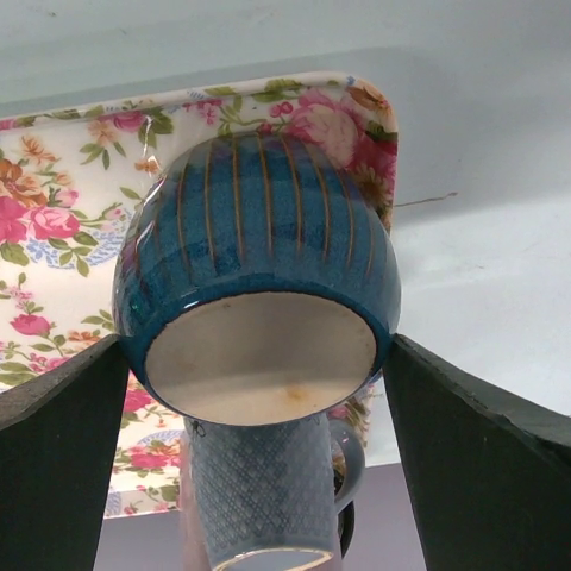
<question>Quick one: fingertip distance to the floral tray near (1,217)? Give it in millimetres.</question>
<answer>98 millimeters</answer>
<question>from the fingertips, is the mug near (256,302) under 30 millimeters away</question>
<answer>Nope</answer>
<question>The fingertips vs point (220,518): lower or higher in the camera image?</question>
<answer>Higher</answer>
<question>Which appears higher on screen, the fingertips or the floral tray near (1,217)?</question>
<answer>The floral tray near (1,217)</answer>
